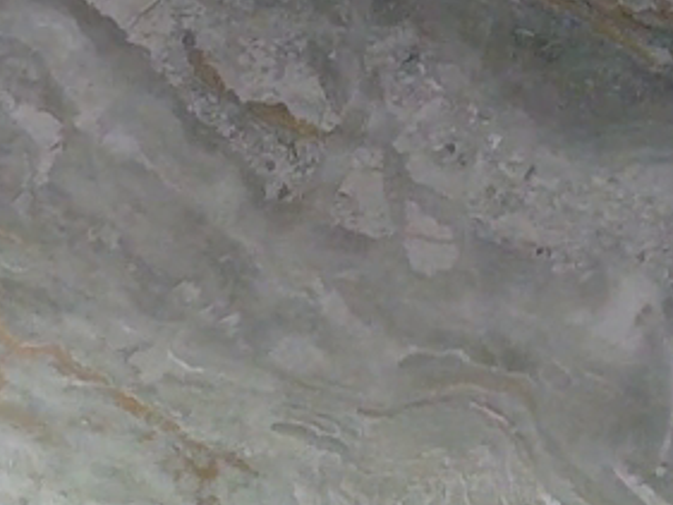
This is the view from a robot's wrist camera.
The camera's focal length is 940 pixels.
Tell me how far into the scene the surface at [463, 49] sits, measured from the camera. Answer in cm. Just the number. 21.7
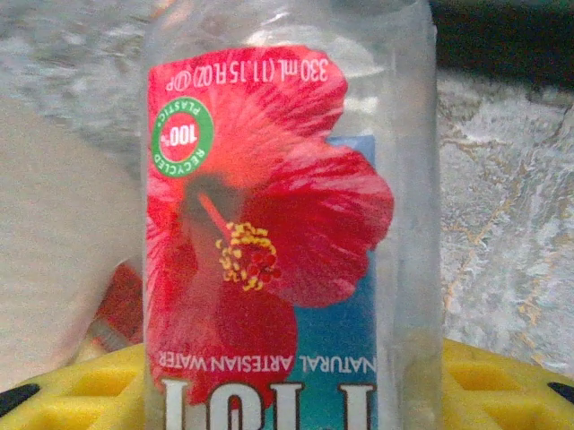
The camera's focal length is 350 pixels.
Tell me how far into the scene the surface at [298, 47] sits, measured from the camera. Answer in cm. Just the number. 5.8
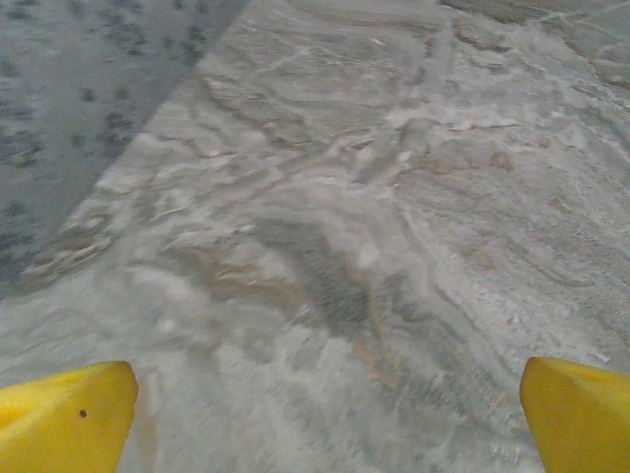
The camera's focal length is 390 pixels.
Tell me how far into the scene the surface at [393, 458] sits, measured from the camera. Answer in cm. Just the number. 17.3
